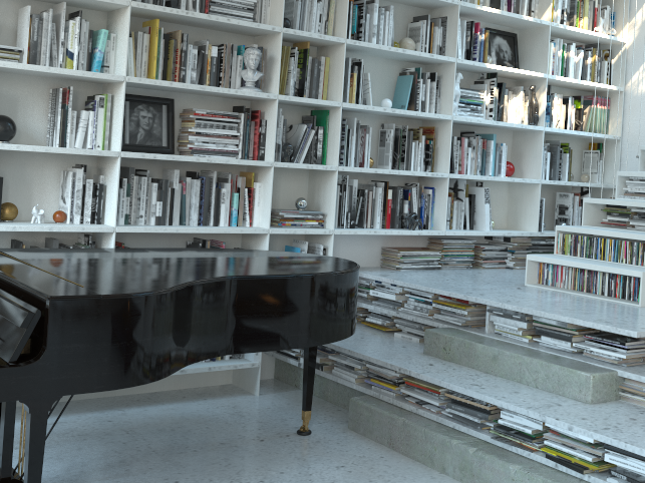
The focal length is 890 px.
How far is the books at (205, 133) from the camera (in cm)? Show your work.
Edges: (180, 131), (239, 134)
True size ≈ 32.3 cm
Size in pixels = √((239 − 180)² + (134 − 131)²) = 59 px
Distance from the camera = focal length × true size / size in pixels = 890 × 32.3 / 59 = 487.2 cm
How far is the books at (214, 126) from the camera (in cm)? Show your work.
Edges: (182, 126), (239, 127)
True size ≈ 30.9 cm
Size in pixels = √((239 − 182)² + (127 − 126)²) = 57 px
Distance from the camera = focal length × true size / size in pixels = 890 × 30.9 / 57 = 482.5 cm
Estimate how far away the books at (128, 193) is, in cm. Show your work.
Edges: (127, 166), (125, 225)
True size ≈ 30.1 cm
Size in pixels = √((127 − 125)² + (225 − 166)²) = 59 px
Distance from the camera = focal length × true size / size in pixels = 890 × 30.1 / 59 = 454.1 cm
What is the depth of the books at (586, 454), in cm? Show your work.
Edges: (565, 447), (604, 453)
True size ≈ 15.1 cm
Size in pixels = √((604 − 565)² + (453 − 447)²) = 39 px
Distance from the camera = focal length × true size / size in pixels = 890 × 15.1 / 39 = 344.6 cm
